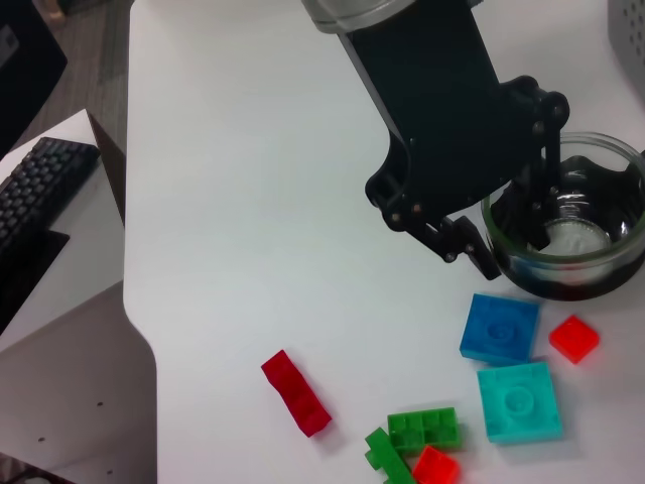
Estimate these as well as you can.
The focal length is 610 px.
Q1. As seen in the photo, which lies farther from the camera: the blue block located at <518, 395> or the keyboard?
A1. That's the keyboard.

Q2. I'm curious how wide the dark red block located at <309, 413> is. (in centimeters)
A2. Something like 1.4 cm.

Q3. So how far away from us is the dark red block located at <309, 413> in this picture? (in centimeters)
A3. About 30.7 cm.

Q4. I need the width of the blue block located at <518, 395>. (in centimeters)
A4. 3.1 cm, roughly.

